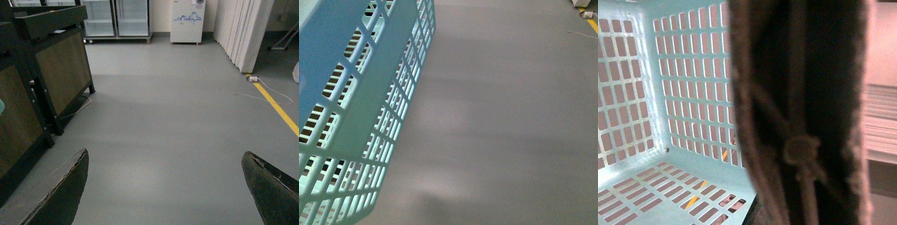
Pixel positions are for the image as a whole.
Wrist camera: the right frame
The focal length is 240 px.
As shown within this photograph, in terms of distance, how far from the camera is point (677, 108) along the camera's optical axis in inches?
12.58

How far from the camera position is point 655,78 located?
1.047ft

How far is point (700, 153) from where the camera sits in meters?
0.316

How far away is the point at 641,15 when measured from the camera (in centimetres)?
29.2

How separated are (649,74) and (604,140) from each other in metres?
0.097

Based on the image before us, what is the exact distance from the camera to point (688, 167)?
32.3 cm

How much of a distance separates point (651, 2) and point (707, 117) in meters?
0.140

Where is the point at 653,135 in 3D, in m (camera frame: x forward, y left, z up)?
(0.338, 0.130, -0.033)

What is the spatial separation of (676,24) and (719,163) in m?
0.170

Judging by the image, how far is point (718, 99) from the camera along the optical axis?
0.915ft

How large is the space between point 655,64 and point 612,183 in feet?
0.514

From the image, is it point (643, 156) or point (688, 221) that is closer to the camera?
point (688, 221)

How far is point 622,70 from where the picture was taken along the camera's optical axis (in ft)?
0.960

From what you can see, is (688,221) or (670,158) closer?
(688,221)

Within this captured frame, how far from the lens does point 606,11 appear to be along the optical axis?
0.879 ft

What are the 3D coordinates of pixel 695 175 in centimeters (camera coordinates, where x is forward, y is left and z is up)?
(30.9, 6.8, -8.2)

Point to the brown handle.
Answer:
(763, 70)
